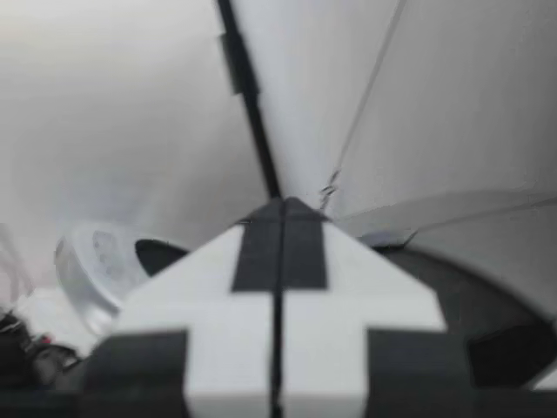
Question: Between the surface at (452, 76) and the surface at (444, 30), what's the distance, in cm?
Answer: 3.1 cm.

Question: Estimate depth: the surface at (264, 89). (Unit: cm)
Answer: 66.1 cm.

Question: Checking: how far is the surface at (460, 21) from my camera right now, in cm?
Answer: 36.1 cm.

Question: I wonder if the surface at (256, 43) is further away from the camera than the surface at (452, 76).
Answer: Yes.

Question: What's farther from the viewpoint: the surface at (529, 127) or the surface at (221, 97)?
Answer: The surface at (221, 97).

